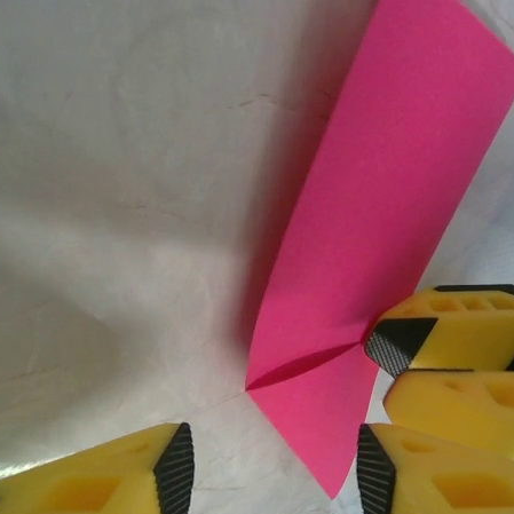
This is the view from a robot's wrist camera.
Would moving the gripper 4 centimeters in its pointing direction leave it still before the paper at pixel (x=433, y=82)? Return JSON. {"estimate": true}
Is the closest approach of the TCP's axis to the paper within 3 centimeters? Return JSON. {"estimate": false}
